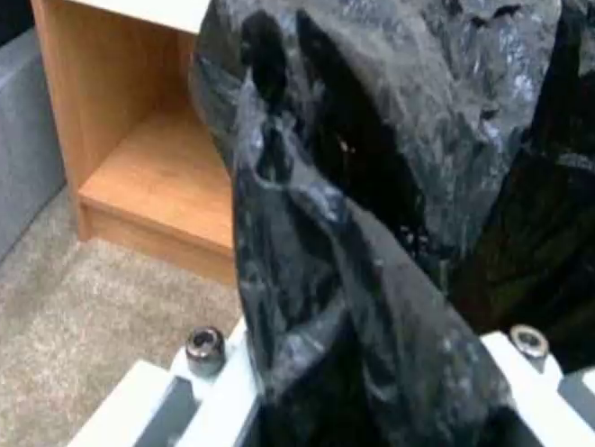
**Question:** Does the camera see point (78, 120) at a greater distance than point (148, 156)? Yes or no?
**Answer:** no

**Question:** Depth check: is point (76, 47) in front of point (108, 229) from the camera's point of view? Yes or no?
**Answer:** yes

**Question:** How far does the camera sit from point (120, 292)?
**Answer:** about 59 cm

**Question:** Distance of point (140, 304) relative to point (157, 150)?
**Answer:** about 18 cm

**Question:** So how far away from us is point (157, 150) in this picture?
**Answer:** about 66 cm

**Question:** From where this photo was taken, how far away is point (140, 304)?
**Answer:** about 58 cm

